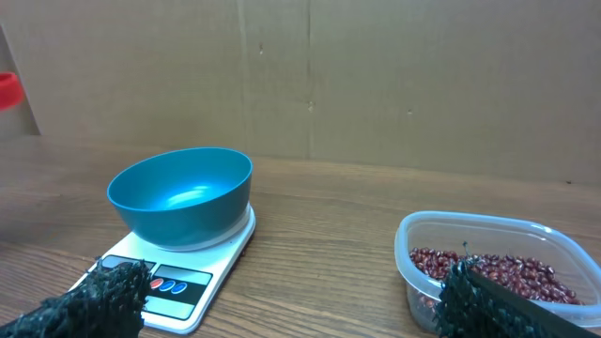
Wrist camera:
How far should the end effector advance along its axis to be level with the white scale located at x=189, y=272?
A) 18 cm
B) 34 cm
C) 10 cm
A) 18 cm
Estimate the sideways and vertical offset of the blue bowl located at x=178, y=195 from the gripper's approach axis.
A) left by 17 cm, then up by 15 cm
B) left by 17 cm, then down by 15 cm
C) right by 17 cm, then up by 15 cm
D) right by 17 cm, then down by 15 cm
B) left by 17 cm, then down by 15 cm
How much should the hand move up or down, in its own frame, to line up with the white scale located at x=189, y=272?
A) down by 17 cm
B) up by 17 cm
A) down by 17 cm
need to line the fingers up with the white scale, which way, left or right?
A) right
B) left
B) left
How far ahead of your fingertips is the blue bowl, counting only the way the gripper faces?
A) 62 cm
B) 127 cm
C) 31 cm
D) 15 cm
C) 31 cm
